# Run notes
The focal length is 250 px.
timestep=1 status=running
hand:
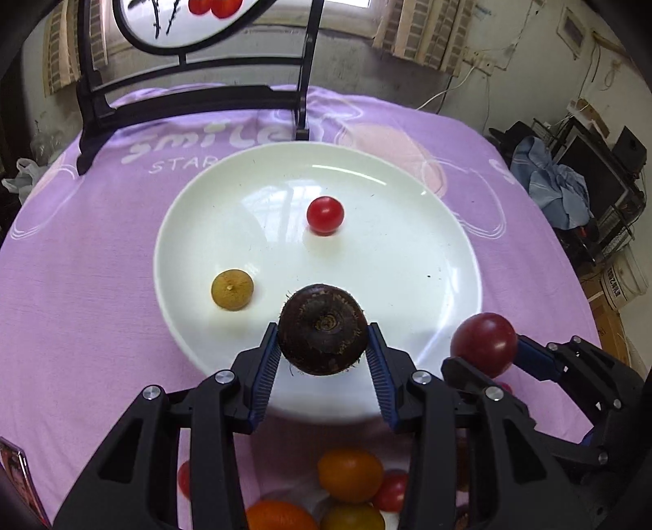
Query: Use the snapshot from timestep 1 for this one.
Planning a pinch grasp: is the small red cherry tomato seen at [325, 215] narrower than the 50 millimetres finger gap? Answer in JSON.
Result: {"answer": true}
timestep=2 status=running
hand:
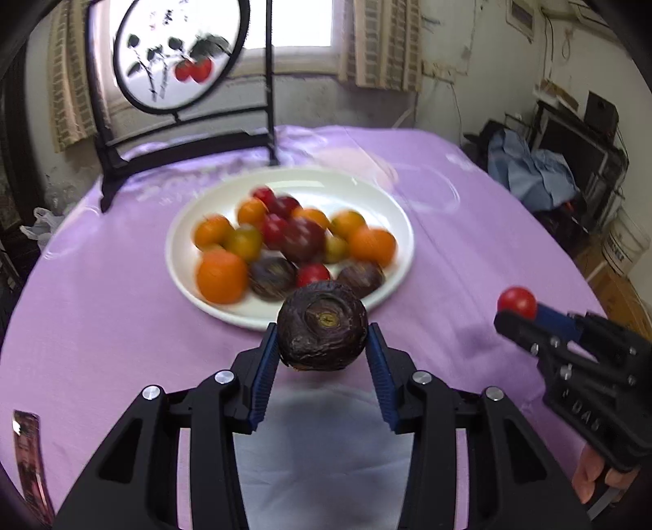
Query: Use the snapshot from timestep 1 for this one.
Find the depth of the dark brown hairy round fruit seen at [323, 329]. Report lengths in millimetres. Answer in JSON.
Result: {"answer_mm": 108}
